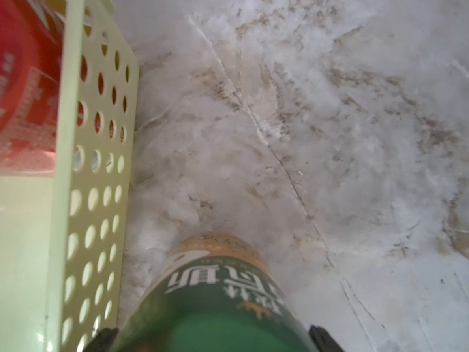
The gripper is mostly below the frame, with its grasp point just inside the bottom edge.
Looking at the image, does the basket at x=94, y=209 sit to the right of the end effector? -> No
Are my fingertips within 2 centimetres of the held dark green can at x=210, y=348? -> No
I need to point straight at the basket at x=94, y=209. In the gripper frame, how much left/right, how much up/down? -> Left 4.9 centimetres; up 3.4 centimetres
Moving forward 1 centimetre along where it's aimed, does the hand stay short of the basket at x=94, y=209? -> Yes
